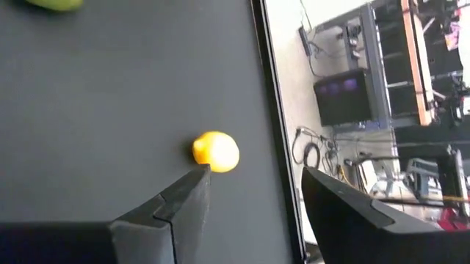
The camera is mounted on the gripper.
Laterally, the lemon at (216,152) lies away from the gripper tips by 4 cm to the left.
The distance from the camera to the lemon at (216,152) comes out to 30 cm.
